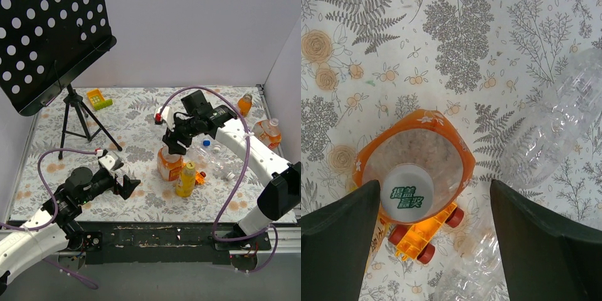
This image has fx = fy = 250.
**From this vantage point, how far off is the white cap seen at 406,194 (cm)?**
About 13.2 cm.

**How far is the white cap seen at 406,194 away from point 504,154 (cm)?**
About 23.3 cm apart.

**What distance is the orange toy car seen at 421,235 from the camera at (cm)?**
Close to 32.7 cm.

